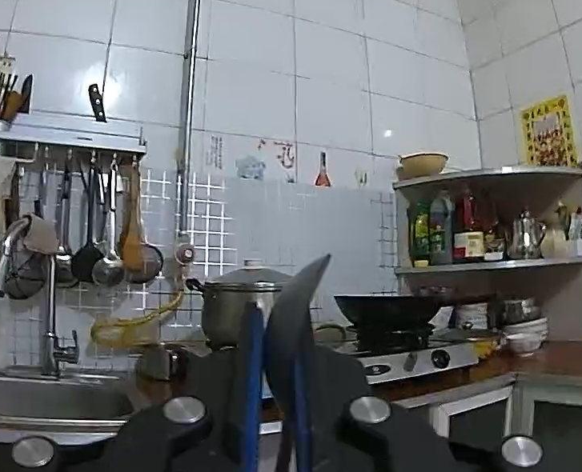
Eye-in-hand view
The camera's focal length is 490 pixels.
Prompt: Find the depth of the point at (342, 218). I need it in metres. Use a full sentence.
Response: The point at (342, 218) has a depth from the camera of 1.727 metres.

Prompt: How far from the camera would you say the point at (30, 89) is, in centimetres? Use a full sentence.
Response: Relative to the camera, the point at (30, 89) sits at a depth of 125.1 centimetres.

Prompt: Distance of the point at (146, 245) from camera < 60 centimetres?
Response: no

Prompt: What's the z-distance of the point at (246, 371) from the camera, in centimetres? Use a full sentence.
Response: The distance between the lens and the point at (246, 371) is 9.4 centimetres.

